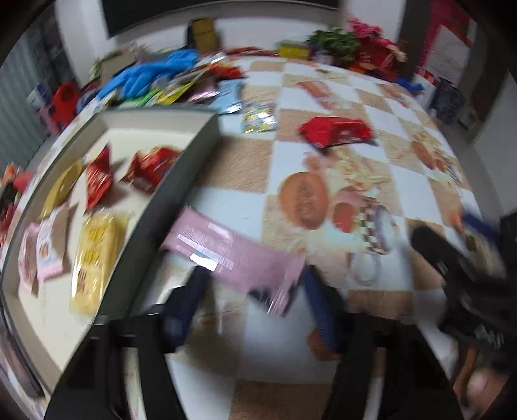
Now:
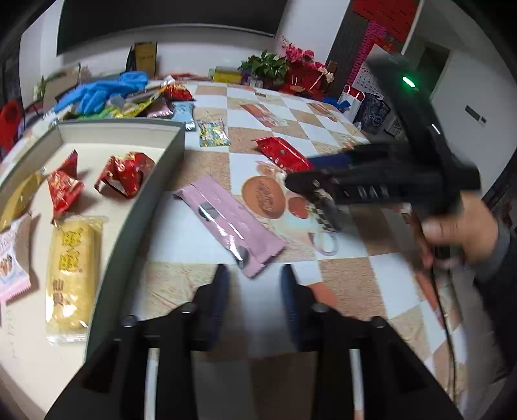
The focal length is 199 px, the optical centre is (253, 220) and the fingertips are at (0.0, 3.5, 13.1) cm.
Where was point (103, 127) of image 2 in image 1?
[140, 114]
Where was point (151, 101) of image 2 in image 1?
[193, 83]
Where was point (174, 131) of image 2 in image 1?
[206, 119]
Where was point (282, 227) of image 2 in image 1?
[317, 242]
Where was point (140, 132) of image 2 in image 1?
[175, 120]
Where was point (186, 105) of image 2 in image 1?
[232, 85]
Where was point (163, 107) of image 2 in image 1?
[207, 87]
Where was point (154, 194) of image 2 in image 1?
[177, 191]
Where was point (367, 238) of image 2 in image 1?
[418, 266]
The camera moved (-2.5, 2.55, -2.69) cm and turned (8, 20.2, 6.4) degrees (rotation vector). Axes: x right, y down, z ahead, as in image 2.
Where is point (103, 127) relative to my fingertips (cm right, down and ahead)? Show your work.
Match in image 1: (140, 114)
Lens distortion: too large to triangulate
Estimated depth ~ 15.9 cm
Right of the camera ~ -17.1 cm
Down from the camera ~ -10.6 cm
Offset = (right, down, depth) - fingertips = (-17.1, -10.6, 15.9) - (0.0, 3.5, 13.1) = (-17.1, -14.1, 2.8) cm
Would closing now pinch that exact spot? no
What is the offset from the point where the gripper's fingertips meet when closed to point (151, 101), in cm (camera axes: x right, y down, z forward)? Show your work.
Match in image 1: (193, 83)
Lens distortion: too large to triangulate
Estimated depth ~ 21.5 cm
Right of the camera ~ -14.4 cm
Down from the camera ~ -16.6 cm
Offset = (right, down, depth) - fingertips = (-14.4, -16.6, 21.5) - (0.0, 3.5, 13.1) = (-14.4, -20.1, 8.4) cm
Would closing now pinch that exact spot? no
